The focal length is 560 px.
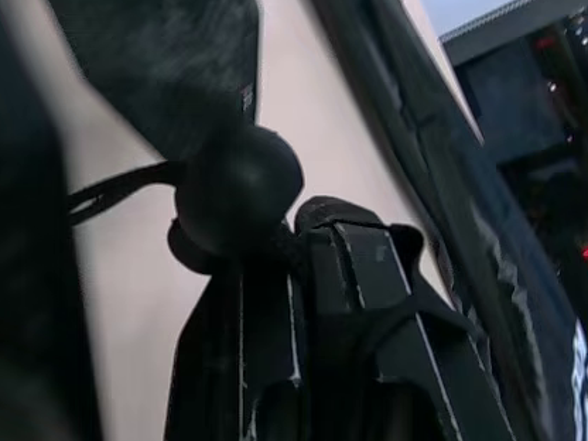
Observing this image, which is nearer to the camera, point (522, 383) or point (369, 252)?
point (369, 252)

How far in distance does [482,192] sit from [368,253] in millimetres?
342

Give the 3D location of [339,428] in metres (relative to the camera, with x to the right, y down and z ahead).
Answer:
(0.005, 0.023, 0.065)

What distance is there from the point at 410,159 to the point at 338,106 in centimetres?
5.8

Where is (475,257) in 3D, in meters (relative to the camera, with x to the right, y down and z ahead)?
(0.122, 0.025, 0.391)

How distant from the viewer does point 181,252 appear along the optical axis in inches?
3.30

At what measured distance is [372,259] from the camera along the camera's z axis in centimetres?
7.5

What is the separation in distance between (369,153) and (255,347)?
12.95 inches

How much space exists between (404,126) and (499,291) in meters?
0.13

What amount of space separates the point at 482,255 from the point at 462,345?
34.1 cm

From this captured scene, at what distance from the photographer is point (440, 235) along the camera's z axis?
0.39 metres

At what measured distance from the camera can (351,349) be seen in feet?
0.21

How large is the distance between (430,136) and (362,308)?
32.1 cm

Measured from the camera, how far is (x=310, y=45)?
356 mm

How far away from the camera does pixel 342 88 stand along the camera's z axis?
0.38 meters

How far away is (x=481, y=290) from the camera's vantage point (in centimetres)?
40.1

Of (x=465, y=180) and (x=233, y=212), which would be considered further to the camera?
(x=465, y=180)

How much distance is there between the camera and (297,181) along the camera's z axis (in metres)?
0.08

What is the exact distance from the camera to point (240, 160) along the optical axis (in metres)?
0.07

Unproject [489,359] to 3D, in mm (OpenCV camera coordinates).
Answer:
(140, 100, 422)
